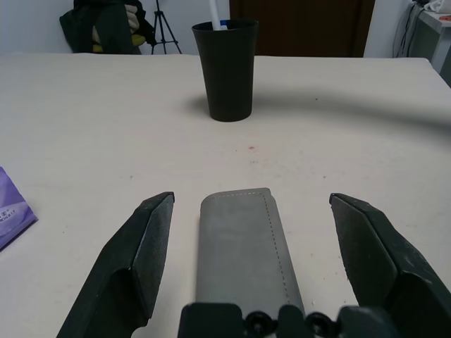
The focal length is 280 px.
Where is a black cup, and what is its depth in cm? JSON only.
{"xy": [226, 51], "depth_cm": 31.3}
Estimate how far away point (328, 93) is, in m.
0.43
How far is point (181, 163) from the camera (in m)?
0.30
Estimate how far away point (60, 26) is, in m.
1.55
